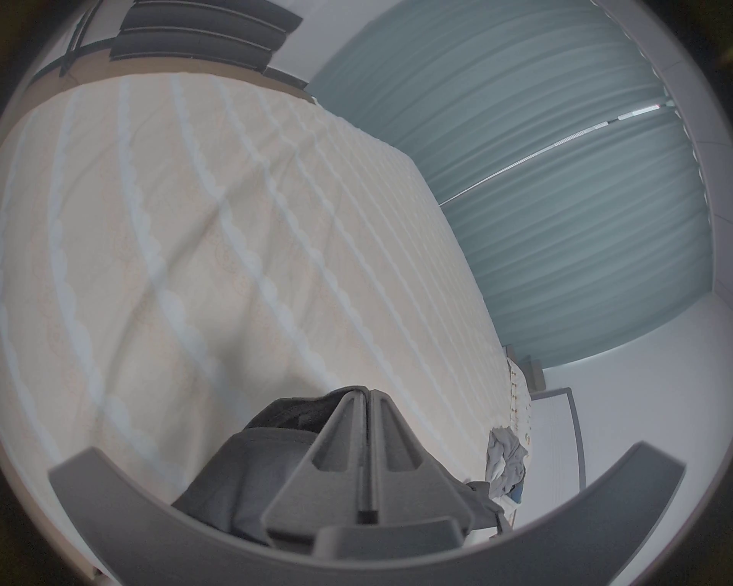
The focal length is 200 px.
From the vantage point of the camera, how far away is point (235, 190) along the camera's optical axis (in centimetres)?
17.2

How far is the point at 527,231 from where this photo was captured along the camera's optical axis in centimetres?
109.7

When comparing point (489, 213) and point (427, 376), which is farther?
point (489, 213)

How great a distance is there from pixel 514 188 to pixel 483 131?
0.43 meters

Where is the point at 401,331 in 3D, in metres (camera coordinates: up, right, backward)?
(-0.062, 0.058, -0.314)

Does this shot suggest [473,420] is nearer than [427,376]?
No

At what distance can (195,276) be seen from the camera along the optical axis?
12.7cm

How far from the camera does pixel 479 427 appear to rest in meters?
0.46

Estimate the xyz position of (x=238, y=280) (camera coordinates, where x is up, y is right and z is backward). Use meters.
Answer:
(0.010, -0.109, -0.154)

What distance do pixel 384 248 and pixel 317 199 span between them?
151 millimetres

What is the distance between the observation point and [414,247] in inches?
18.79

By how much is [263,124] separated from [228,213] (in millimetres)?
200

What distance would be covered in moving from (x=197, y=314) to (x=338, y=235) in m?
0.20

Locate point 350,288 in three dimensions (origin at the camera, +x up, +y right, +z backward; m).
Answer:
(0.006, -0.019, -0.259)

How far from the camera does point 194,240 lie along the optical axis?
131 mm

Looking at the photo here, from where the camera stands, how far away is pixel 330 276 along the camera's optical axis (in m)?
0.24

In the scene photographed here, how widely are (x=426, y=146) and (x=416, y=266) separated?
4.108ft

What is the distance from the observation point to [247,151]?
0.20 meters

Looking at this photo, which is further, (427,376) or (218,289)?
(427,376)

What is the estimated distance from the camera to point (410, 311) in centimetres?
35.6

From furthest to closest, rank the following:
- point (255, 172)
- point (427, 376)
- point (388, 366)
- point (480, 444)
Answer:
point (480, 444)
point (427, 376)
point (388, 366)
point (255, 172)

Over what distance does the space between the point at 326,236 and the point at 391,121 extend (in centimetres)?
155.3

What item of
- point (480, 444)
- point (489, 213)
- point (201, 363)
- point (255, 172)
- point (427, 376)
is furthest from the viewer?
point (489, 213)
